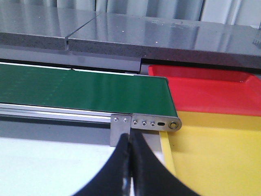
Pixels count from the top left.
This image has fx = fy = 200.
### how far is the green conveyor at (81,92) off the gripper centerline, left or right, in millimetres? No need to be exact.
90 mm to the left

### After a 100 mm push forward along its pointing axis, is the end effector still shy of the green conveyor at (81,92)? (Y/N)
Y

